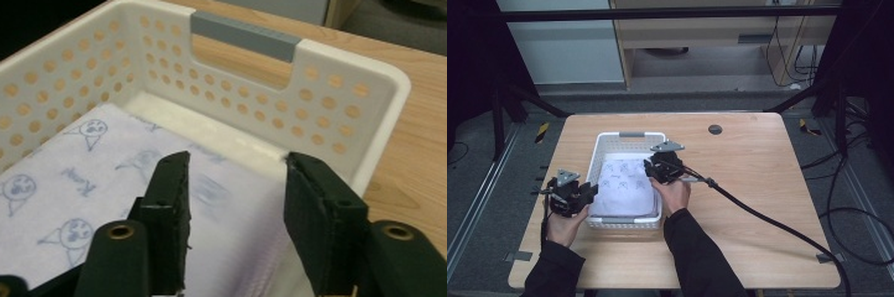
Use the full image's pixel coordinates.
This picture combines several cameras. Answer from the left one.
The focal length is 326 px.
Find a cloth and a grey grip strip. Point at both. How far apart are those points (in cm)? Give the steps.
Cloth: pixel (45, 196), depth ≈ 19.2 cm
Grey grip strip: pixel (246, 35), depth ≈ 20.2 cm
Offset across the image ≈ 15.6 cm
Depth offset = 20.2 - 19.2 = 1.0 cm
Straight-line distance = √(offset across the image² + depth offset²) = √(15.6² + 1.0²) = 15.6 cm
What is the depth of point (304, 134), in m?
0.22
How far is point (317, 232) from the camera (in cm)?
8.0
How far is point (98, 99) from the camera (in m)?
0.26
